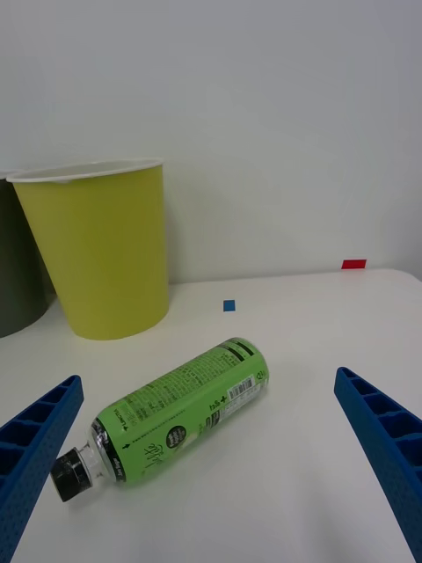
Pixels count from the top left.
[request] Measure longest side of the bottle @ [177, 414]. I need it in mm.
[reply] Roughly 207 millimeters.
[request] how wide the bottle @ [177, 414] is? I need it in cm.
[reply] Roughly 6.2 centimeters.
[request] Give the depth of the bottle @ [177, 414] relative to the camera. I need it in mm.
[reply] Roughly 288 millimeters.
